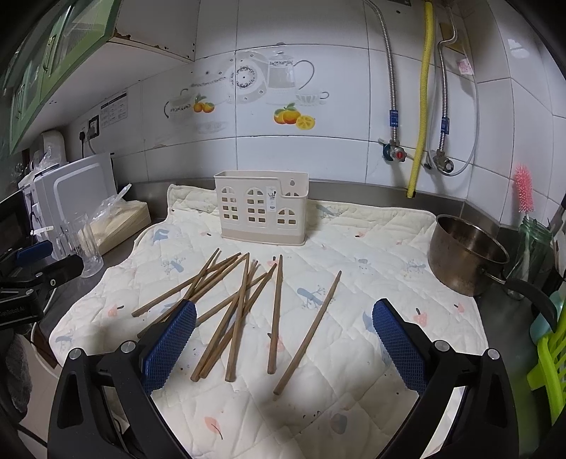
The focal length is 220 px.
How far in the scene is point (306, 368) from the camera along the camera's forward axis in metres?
0.21

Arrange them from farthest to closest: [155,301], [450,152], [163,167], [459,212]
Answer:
[163,167]
[459,212]
[450,152]
[155,301]

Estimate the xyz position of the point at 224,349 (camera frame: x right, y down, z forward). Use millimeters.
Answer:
(-70, 133, 234)

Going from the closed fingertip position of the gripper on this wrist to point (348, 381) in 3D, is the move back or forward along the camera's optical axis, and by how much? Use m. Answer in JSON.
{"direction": "forward", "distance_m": 0.064}

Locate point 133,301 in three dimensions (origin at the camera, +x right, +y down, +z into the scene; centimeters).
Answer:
(-24.8, 10.2, 29.2)

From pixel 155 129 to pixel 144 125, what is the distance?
55mm

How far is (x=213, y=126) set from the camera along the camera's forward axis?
503mm

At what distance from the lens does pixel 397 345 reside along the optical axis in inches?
3.03

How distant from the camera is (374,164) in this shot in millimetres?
481

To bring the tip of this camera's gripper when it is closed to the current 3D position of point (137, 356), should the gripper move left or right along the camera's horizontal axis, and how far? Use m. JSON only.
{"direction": "left", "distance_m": 0.054}

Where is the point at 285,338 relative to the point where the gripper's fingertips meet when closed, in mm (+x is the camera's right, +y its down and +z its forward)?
(3, 86, 124)

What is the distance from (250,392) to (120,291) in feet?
0.97

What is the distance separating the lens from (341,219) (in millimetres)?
518

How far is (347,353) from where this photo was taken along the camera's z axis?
227 millimetres

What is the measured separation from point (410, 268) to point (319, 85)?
0.45 metres

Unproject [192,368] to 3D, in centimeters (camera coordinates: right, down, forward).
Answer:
(-10.4, 14.9, 20.5)

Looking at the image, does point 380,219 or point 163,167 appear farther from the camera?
point 163,167

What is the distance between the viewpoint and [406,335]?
71mm

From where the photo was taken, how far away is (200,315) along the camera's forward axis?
0.934 ft

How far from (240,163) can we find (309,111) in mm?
223

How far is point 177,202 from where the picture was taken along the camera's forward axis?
0.57 metres

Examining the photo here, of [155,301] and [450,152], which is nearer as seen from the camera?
[155,301]

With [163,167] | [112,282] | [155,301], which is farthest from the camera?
[163,167]

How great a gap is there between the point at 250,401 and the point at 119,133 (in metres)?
0.85

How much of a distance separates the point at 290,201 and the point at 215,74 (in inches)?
16.08

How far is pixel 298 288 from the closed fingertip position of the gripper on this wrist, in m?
0.21
